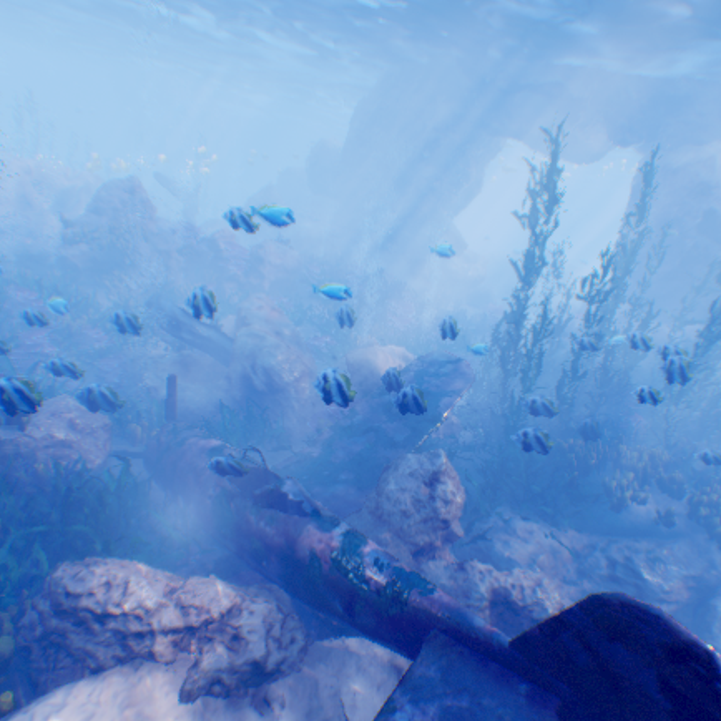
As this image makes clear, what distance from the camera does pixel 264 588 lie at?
24.6 ft

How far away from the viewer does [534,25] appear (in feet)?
67.4

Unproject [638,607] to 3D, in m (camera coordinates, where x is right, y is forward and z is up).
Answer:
(2.19, 3.90, -1.95)

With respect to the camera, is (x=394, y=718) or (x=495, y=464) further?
(x=495, y=464)

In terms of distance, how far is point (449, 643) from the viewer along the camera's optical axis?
532 cm

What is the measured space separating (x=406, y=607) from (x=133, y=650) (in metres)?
3.22

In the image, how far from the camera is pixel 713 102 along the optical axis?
22.4 metres

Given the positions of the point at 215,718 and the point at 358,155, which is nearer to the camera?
the point at 215,718

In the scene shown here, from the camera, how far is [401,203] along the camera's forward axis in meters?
33.5

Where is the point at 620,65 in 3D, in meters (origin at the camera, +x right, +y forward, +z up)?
(11.12, 22.97, 12.42)

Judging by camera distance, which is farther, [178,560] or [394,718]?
[178,560]

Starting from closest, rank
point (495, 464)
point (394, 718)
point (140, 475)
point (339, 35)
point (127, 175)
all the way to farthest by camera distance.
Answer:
1. point (394, 718)
2. point (140, 475)
3. point (495, 464)
4. point (339, 35)
5. point (127, 175)

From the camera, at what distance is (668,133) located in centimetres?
2321

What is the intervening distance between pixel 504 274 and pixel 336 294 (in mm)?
36184

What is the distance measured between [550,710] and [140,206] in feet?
75.3

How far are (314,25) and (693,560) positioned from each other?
2784 cm

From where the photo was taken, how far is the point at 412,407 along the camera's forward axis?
9.11m

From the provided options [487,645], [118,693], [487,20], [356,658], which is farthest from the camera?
[487,20]

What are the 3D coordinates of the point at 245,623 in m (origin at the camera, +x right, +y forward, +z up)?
(-1.40, 6.36, -3.24)

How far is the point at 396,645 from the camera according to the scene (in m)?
6.10

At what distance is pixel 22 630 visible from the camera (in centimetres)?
660

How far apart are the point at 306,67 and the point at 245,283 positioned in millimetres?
22794

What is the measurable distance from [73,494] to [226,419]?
4.05 m
